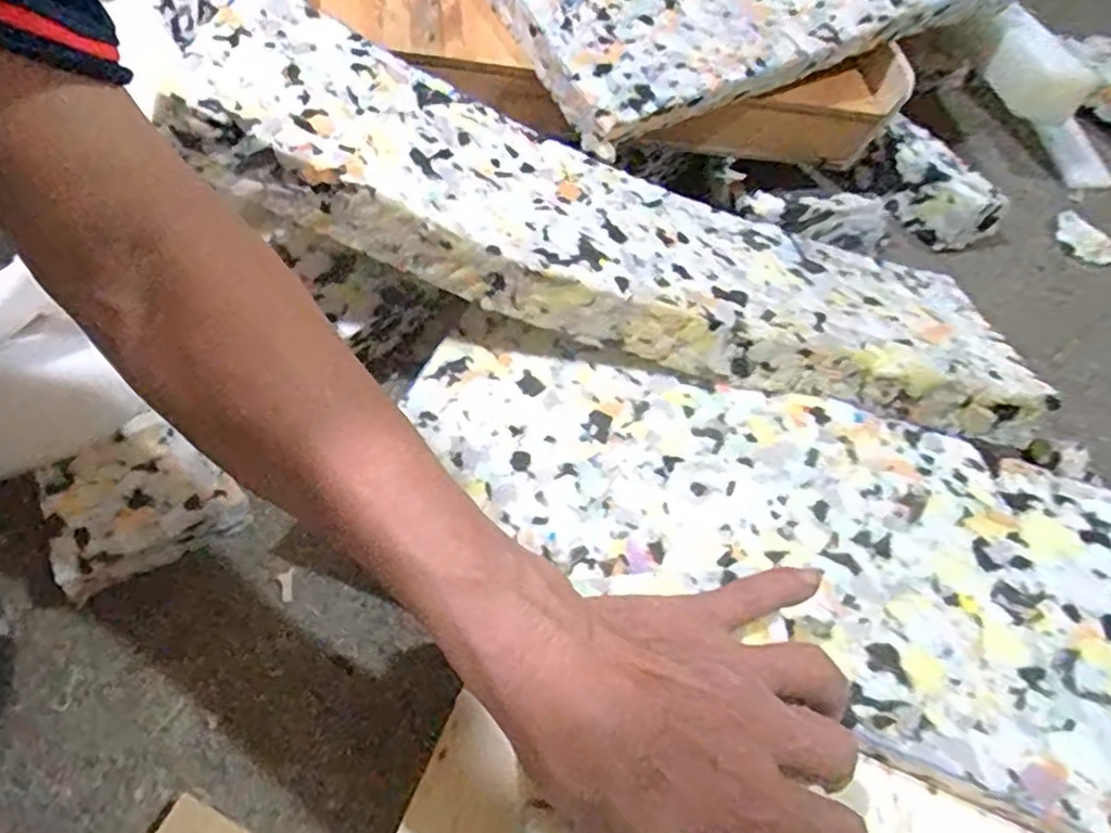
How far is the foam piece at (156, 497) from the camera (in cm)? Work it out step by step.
Endpoints: (53, 582), (242, 489)
Actual span ≈ 12.2 cm
Span in pixels = √((242 − 53)² + (582 − 489)²) = 211 px
Focal length ≈ 730 px
Distance = focal length × actual span ÷ span in pixels = 730 × 12.2 ÷ 211 = 42.2 cm
